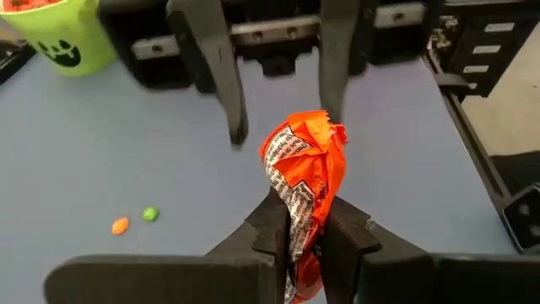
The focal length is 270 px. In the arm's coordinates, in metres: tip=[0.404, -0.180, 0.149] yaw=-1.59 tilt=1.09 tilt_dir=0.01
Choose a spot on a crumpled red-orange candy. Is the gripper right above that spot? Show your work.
Crumpled red-orange candy: at (303, 190)
Spot straight below the gripper: (297, 202)
Error right in the image ≈ 0.000 m
Error up in the image ≈ -0.011 m, after correcting for the viewing angle (in raw pixels, the point is above the landing spot)
Image right, in the arm's axes = (cos(yaw), sin(yaw)) = (cos(-1.59), sin(-1.59)) = (-0.019, -1.000)
Image up, in the arm's axes = (-sin(yaw), cos(yaw)) = (1.000, -0.019)
Move = error right × image right + error up × image up = 0.000 × (-0.019, -1.000) + (-0.011) × (1.000, -0.019) = (-0.011, 0.000) m
Goal = tip + move = (0.404, -0.180) + (-0.011, 0.000) = (0.393, -0.180) m
Length of the move = √((-0.011)² + 0.000²) = 0.011 m
Lined up (within 0.02 m)? 0.011 < 0.02, so yes
